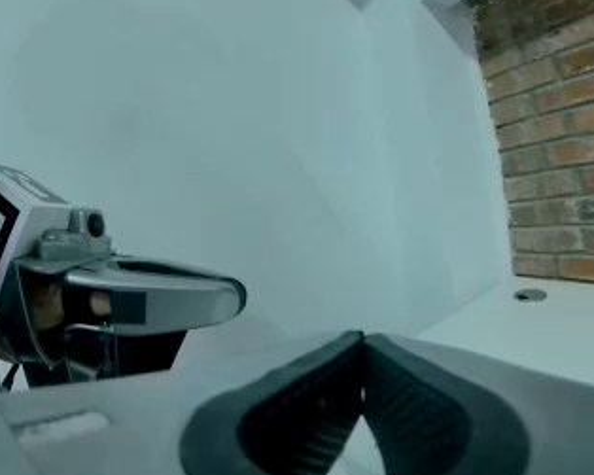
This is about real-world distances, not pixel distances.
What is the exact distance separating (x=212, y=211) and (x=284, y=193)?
0.456 ft

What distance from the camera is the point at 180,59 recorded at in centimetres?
47.8

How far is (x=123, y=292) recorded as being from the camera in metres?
0.156

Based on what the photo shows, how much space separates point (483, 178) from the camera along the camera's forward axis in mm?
533

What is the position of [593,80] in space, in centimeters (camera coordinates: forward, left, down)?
(30.2, -53.5, -27.8)

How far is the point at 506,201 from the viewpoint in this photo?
548 millimetres

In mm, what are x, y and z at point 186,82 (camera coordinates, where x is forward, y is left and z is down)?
(485, 216, -279)

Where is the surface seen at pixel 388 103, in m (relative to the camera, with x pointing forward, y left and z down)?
(0.579, -0.202, -0.304)

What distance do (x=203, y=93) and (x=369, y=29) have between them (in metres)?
0.432

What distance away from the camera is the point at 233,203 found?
1.743ft

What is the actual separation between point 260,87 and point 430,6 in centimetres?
43.7

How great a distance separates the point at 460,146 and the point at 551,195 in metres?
0.224

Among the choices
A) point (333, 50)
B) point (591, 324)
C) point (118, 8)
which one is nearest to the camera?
point (591, 324)

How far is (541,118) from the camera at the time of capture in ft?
1.381

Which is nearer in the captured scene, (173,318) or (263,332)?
(173,318)

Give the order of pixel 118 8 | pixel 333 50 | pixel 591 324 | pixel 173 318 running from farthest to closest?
pixel 333 50, pixel 118 8, pixel 591 324, pixel 173 318

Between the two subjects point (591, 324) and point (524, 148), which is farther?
point (524, 148)

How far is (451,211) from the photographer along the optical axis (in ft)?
1.677

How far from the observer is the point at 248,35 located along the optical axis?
0.511 meters

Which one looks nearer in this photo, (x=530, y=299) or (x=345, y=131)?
(x=530, y=299)

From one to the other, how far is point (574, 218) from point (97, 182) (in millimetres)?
890

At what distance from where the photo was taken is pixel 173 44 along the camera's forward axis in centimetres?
47.0

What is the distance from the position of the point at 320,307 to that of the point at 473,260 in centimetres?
33.8
